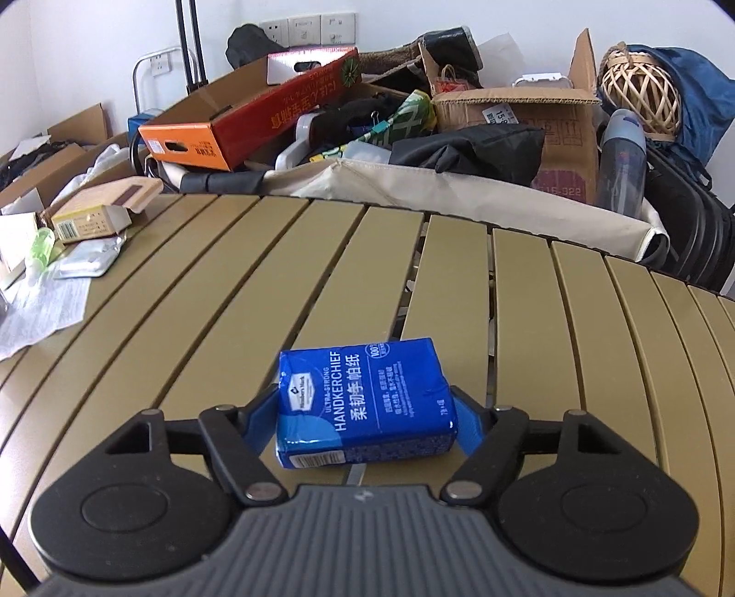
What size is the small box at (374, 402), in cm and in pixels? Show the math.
Physical span: about 6.9 cm
Endpoints: (279, 411), (451, 395)
Span in the image = sqrt((451 - 279)^2 + (411 - 395)^2) = 173 px
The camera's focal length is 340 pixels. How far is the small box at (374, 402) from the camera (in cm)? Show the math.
Depth = focal length * physical span / span in the image = 340 * 6.9 / 173 = 13.6 cm
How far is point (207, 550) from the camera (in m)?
0.041
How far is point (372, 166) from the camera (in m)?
0.343
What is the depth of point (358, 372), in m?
0.143
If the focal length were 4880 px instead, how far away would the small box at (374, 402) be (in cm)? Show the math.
Depth = focal length * physical span / span in the image = 4880 * 6.9 / 173 = 194.6 cm
